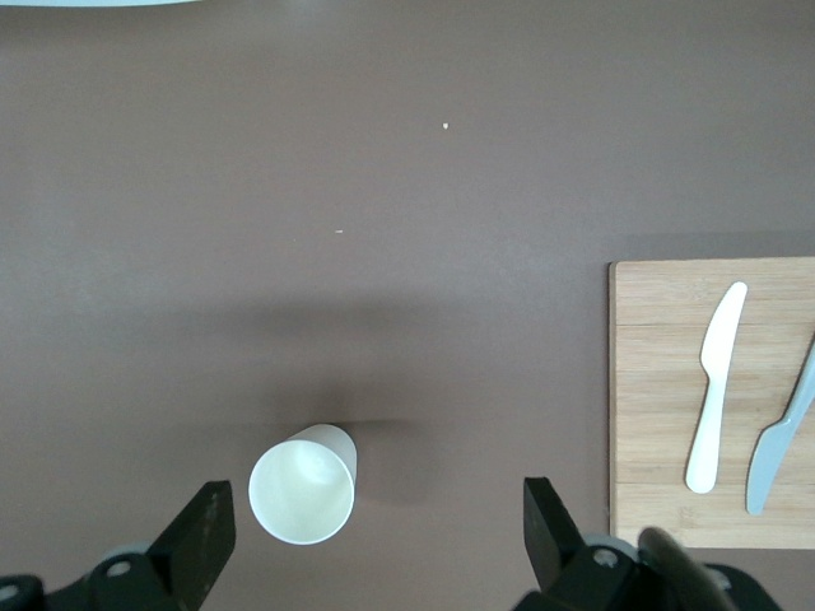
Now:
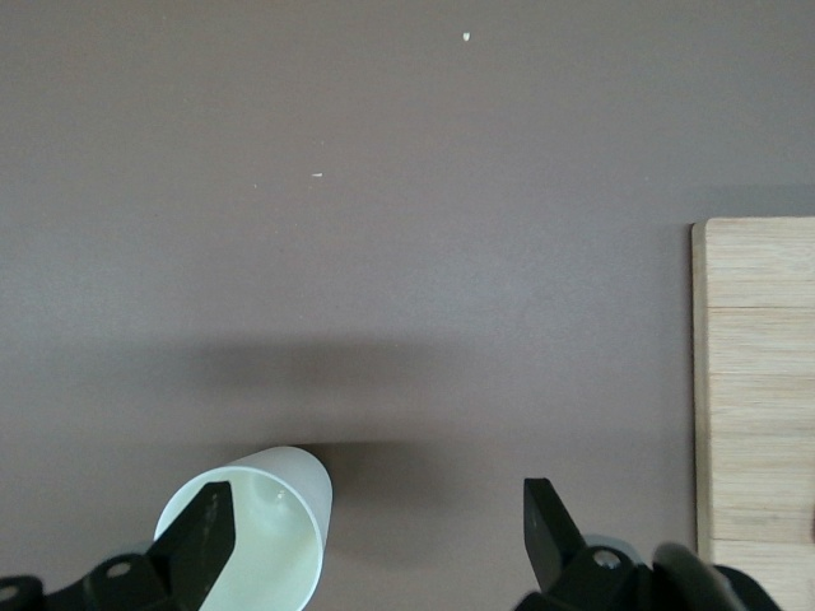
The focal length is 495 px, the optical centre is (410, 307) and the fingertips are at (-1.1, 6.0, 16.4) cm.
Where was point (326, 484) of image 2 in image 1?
[352, 448]
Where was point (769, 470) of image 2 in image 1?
[656, 436]
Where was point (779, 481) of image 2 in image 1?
[663, 443]
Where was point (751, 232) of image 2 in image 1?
[648, 271]
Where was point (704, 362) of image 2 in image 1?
[614, 362]
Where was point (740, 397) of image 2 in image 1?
[637, 387]
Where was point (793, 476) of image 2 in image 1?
[672, 440]
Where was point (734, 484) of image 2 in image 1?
[631, 445]
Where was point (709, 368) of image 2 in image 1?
[617, 367]
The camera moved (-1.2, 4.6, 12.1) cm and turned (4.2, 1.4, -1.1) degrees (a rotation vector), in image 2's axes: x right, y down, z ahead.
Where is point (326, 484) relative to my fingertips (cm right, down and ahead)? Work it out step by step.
Match in image 1: (352, 448)
Lens distortion: small, but the parallax is too slight for a reliable depth
Estimated depth ≈ 27.7 cm
Right of the camera = (x − centre x) × depth ÷ focal length = (326 − 410) × 27.7 ÷ 495 = -4.7 cm
Down from the camera = (y − centre y) × depth ÷ focal length = (484 − 307) × 27.7 ÷ 495 = 9.9 cm
Offset = (right, down, depth) − fingertips = (-4.7, 9.9, 27.7) − (-1.1, 6.0, 16.4) = (-3.6, 3.9, 11.3) cm
Between the fingers? no
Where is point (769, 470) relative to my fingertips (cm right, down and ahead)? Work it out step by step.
Match in image 1: (656, 436)
Lens distortion: small
Corrected for the turn = (656, 436) rotated by (-4.2, -1.4, 1.1) degrees = (644, 478)
Shift in x = 644 − 769 = -125 px
Pixels from centre = 644 − 410 = 234 px
Depth = (focal length × move right − pixels from centre × move ahead) ÷ shift = (495 × (-1.2) − 234 × 12.1) ÷ (-125) = (-594 − 2831.4) ÷ (-125) = -3425.4 ÷ (-125) = 27.4 cm
Right of the camera ≈ 20.2 cm
Down from the camera ≈ 9.2 cm
Offset = (right, down, depth) − fingertips = (20.2, 9.2, 27.4) − (-1.1, 6.0, 16.4) = (21.3, 3.2, 11.0) cm
Between the fingers? no
